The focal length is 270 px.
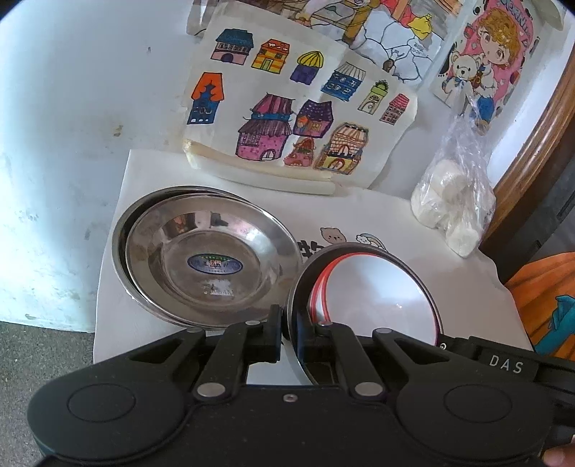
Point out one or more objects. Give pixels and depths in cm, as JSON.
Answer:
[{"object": "outer steel bowl", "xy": [297, 283], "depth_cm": 15.1}, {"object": "white printed cloth", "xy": [377, 216], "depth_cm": 45.3}]

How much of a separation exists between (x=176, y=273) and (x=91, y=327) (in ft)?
2.24

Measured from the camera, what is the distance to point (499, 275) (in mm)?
698

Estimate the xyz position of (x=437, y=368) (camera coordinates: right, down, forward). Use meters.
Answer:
(0.042, 0.034, 0.063)

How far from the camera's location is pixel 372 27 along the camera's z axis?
27.2 cm

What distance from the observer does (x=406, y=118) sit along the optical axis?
0.41m

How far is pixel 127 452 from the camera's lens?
3.3 cm

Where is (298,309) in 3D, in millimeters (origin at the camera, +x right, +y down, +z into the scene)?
(4, 33, 141)

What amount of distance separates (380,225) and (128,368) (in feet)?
1.40

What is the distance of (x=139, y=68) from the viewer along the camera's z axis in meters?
0.24

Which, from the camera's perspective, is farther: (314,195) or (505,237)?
(505,237)

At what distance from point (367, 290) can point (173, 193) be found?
8.12 inches

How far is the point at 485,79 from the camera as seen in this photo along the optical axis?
360mm

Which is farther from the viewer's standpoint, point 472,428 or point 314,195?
point 314,195

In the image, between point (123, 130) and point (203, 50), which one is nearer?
point (203, 50)

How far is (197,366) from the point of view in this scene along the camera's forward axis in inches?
3.06

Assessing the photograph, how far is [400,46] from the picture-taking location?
0.30 meters

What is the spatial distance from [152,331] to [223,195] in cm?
15.8
